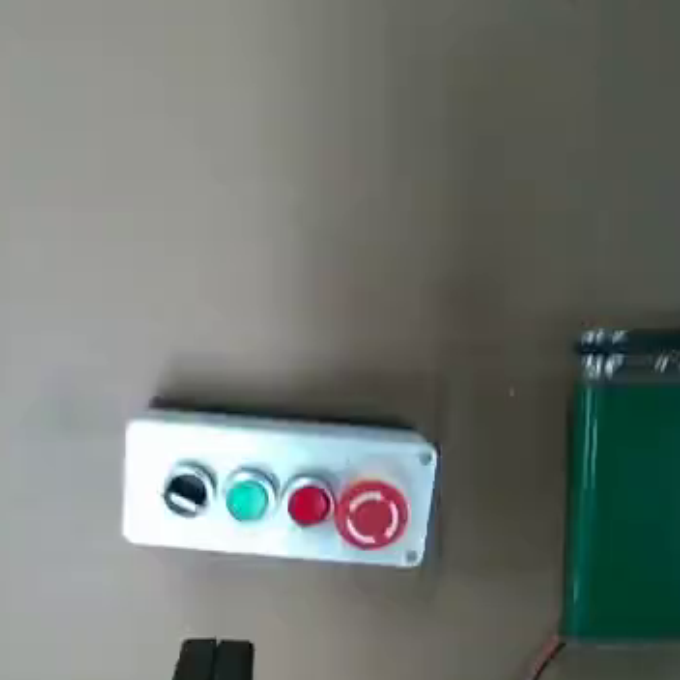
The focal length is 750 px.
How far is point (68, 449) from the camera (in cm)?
47.9
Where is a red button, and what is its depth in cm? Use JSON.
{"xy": [369, 518], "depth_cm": 39.7}
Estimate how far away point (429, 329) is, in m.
0.46
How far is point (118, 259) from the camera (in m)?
0.45
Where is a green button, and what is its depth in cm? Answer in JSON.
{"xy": [246, 495], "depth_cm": 40.3}
